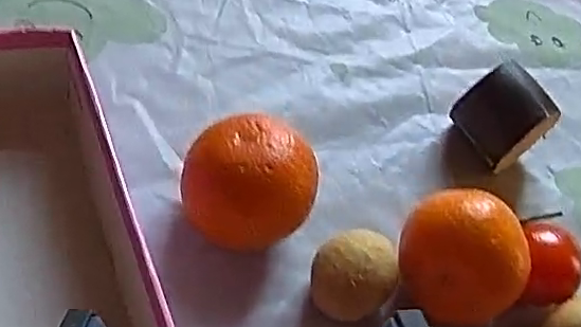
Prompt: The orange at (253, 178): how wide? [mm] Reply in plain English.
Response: A grasp on the orange at (253, 178) requires a jaw opening of about 38 millimetres.

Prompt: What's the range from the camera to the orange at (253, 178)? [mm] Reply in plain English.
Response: Measured from the camera, the orange at (253, 178) is 174 millimetres away.

